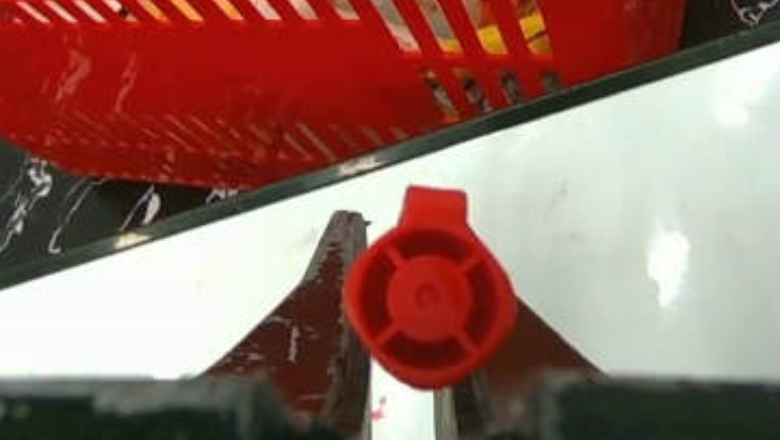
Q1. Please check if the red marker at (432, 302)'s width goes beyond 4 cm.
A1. No.

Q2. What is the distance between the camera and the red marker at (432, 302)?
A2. About 7.8 cm.

